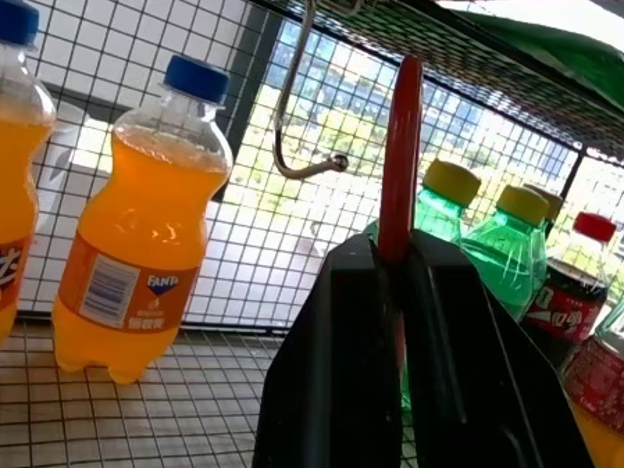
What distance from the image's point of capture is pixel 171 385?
0.315 metres

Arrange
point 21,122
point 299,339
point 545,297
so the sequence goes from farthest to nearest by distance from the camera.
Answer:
point 545,297 → point 21,122 → point 299,339

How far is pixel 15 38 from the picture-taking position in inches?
8.57

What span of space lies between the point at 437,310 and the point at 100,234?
22.3cm

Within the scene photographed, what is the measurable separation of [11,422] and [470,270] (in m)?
0.246

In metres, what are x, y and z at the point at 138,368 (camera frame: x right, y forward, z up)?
(-0.088, 0.287, -0.069)

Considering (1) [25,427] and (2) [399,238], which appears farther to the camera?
(1) [25,427]

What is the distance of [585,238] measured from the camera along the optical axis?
378 mm

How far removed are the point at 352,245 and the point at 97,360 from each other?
0.734 feet

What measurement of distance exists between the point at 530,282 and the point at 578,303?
93 mm

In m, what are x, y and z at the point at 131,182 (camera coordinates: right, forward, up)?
(-0.085, 0.263, 0.024)

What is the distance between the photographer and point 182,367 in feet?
1.100

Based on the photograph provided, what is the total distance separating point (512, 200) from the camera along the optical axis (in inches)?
11.87

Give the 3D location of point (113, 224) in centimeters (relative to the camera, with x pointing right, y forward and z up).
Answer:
(-9.3, 26.3, 0.5)

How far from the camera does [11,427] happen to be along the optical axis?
0.248m

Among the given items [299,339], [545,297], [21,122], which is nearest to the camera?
[299,339]

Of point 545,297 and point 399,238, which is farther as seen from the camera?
point 545,297

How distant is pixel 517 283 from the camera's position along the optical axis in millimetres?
293

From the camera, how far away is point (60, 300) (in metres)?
0.270

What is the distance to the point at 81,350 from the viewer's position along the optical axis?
0.271 meters

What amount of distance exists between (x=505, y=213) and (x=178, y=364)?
0.692 ft

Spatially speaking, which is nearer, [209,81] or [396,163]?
[396,163]

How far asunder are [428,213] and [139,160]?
159 mm
